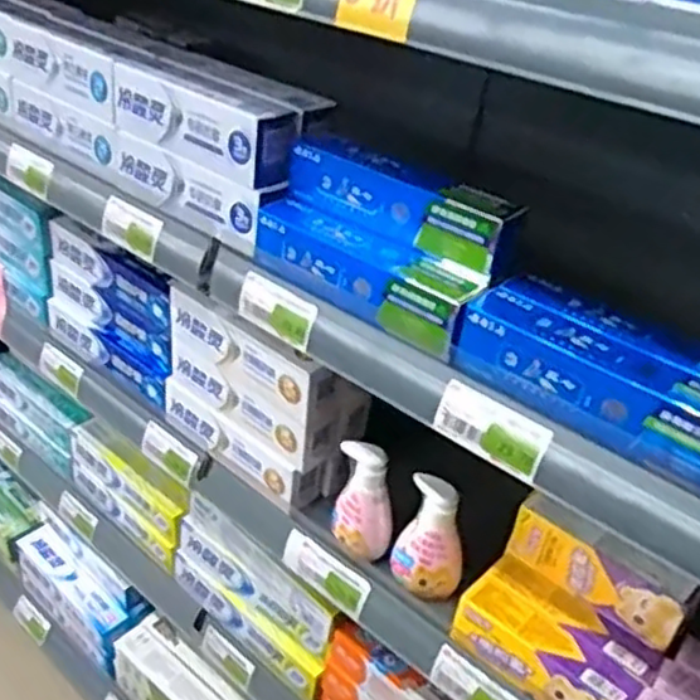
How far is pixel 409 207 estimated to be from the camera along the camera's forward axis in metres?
0.617

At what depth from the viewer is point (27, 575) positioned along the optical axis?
1155mm

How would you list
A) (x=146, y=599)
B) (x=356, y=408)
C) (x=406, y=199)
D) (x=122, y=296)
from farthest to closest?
(x=146, y=599), (x=122, y=296), (x=356, y=408), (x=406, y=199)

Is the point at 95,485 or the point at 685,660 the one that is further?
the point at 95,485

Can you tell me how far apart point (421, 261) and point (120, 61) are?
0.353 metres

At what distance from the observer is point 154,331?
850 millimetres

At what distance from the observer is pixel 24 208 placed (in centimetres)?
90.5

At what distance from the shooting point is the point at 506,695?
0.675 m

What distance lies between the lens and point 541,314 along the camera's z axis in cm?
56.9

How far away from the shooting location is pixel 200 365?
802mm

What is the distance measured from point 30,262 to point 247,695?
571 mm

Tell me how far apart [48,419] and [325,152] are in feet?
2.151

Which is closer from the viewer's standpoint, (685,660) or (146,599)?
(685,660)

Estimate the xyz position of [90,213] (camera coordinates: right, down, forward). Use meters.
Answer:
(-0.264, -0.137, 0.807)

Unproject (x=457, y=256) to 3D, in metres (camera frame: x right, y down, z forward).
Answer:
(0.076, -0.068, 0.610)

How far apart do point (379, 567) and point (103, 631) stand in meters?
0.526

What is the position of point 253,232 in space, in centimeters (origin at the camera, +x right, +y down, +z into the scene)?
(-8.3, -9.8, 68.6)

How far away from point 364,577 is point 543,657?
0.171 metres

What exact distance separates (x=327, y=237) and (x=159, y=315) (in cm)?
26.2

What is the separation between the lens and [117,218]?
784 mm

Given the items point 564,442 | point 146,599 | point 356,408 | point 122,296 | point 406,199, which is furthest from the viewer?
point 146,599

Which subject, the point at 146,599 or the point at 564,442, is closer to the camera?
the point at 564,442

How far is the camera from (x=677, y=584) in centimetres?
64.2
